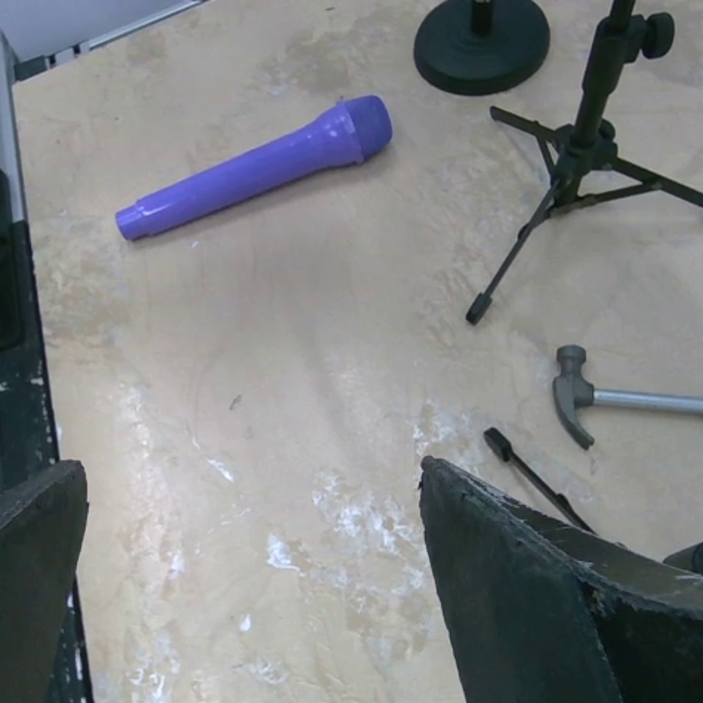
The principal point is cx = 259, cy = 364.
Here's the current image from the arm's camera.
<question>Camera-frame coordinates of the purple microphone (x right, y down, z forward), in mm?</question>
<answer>66, -175, 493</answer>
